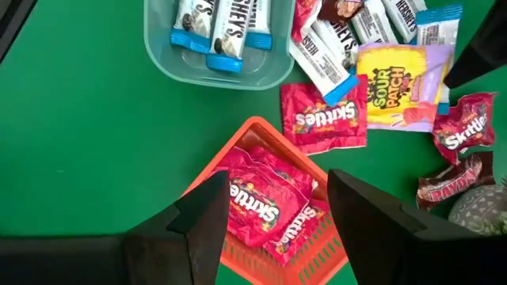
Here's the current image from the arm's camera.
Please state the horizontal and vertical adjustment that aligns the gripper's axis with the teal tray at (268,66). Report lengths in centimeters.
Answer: Right by 0.3 cm; up by 3.9 cm
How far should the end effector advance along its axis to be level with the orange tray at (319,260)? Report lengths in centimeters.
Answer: 9.4 cm
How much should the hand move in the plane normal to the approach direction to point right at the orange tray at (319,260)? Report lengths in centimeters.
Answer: Right by 5.4 cm; down by 13.6 cm
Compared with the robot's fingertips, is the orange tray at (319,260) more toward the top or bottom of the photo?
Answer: Bottom
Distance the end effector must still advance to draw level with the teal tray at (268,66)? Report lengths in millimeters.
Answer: 132 mm
